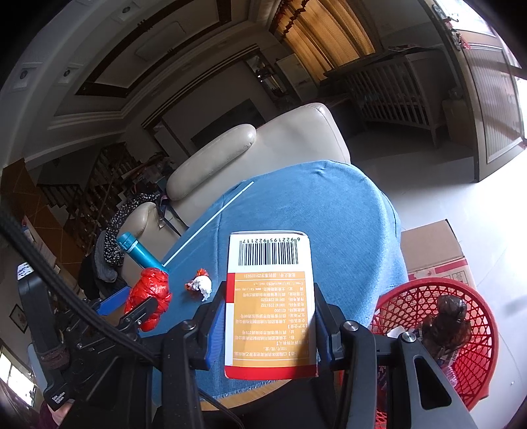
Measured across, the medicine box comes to 0.046m.
